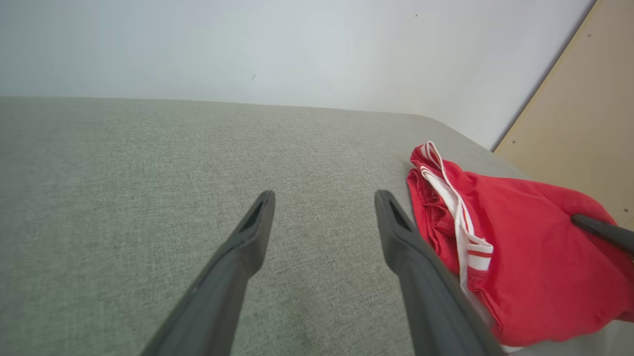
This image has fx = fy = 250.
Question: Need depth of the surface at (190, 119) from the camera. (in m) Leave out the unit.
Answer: 0.286

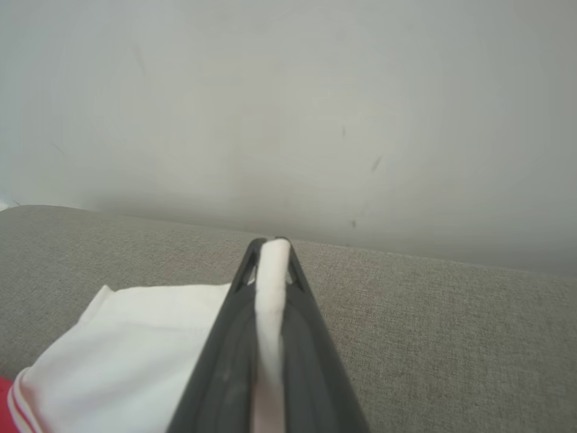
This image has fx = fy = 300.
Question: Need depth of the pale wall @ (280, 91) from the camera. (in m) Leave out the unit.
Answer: 0.269

